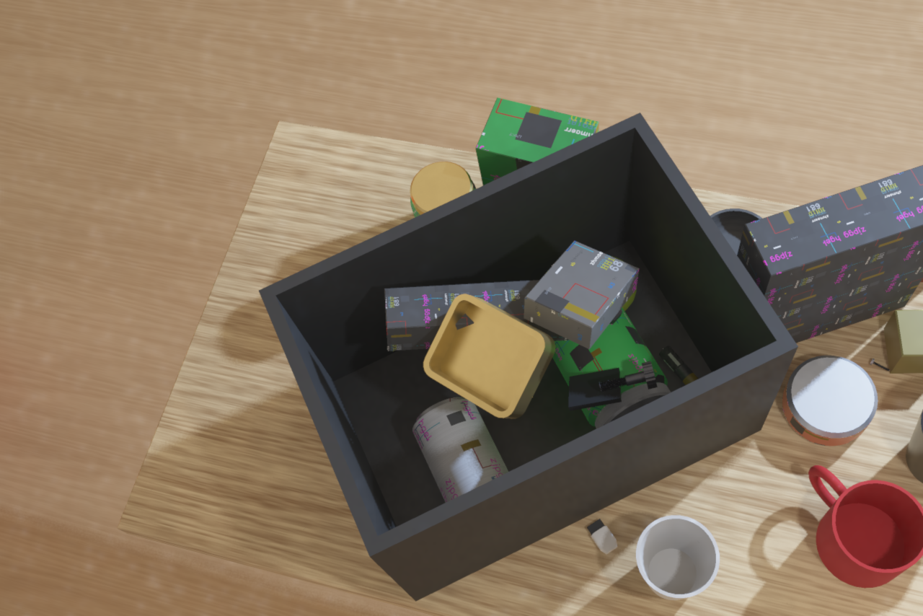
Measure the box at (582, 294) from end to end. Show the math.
Real span ≈ 7.2 cm
Endpoints: (549, 268), (613, 318)
Apparent span = √((613 - 549)² + (318 - 268)²) = 81 px
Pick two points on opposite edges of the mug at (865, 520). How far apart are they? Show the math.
Real span ≈ 9.6 cm
Endpoints: (865, 481), (865, 587)
Apparent span = 587 - 481 = 106 px
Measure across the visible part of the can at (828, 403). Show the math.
Real span ≈ 8.9 cm
Endpoints: (808, 440), (851, 361)
Apparent span = √((851 - 808)² + (440 - 361)²) = 90 px
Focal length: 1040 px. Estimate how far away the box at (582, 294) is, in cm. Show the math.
Distance from the camera = focal length · real span / apparent span = 1040 · 7.2 / 81 = 92.4 cm
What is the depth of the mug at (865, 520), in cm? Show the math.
Distance from the camera = focal length · real span / apparent span = 1040 · 9.6 / 106 = 94.2 cm
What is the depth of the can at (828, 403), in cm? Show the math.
Distance from the camera = focal length · real span / apparent span = 1040 · 8.9 / 90 = 102.8 cm
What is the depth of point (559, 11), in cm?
219.4
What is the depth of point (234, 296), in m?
1.17
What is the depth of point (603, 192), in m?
1.02
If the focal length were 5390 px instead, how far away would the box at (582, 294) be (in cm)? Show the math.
Distance from the camera = focal length · real span / apparent span = 5390 · 7.2 / 81 = 479.1 cm
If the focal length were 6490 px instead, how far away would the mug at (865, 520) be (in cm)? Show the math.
Distance from the camera = focal length · real span / apparent span = 6490 · 9.6 / 106 = 587.8 cm
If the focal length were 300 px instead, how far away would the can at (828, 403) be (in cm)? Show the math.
Distance from the camera = focal length · real span / apparent span = 300 · 8.9 / 90 = 29.7 cm
